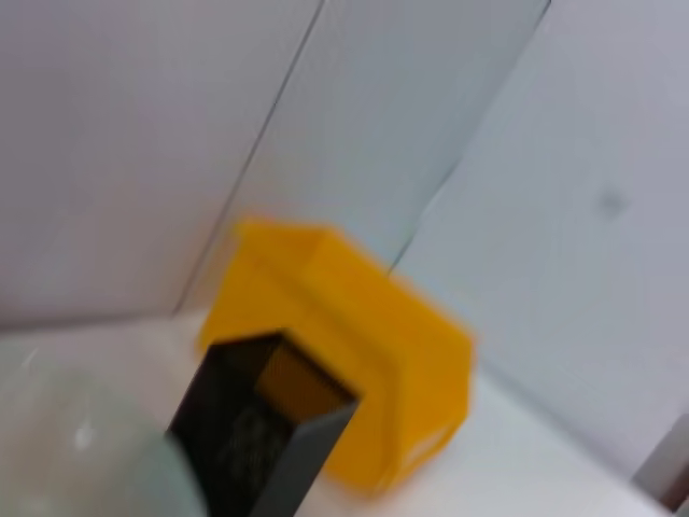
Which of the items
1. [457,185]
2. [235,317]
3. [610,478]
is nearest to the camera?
[235,317]

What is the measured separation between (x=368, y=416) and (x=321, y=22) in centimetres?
30.8

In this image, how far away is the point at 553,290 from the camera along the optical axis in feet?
2.783

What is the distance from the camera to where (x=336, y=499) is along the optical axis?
480 millimetres

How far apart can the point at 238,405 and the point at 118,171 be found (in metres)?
0.195

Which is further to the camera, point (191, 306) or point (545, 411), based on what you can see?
point (545, 411)

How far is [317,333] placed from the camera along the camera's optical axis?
0.500 m

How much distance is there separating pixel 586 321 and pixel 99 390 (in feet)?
2.083

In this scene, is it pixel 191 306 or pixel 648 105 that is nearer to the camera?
pixel 191 306

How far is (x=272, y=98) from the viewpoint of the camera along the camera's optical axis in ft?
1.730

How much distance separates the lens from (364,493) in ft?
1.629

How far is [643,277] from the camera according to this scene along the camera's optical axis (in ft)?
2.625

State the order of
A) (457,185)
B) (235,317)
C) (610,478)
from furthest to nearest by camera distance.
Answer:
(457,185), (610,478), (235,317)

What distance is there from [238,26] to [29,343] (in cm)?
26.4

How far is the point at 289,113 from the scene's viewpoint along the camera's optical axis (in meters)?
0.555

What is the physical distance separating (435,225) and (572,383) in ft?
0.895

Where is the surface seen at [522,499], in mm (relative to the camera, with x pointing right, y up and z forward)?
(173, -222, 618)

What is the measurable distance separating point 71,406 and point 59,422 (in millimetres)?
10

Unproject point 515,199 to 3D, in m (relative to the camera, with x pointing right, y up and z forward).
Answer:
(0.234, 0.081, 0.865)

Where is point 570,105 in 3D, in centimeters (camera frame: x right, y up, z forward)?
(29.0, 19.6, 82.6)

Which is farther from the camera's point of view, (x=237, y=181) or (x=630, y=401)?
(x=630, y=401)

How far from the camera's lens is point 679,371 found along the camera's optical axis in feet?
2.578

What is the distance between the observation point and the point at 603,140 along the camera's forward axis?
0.812m
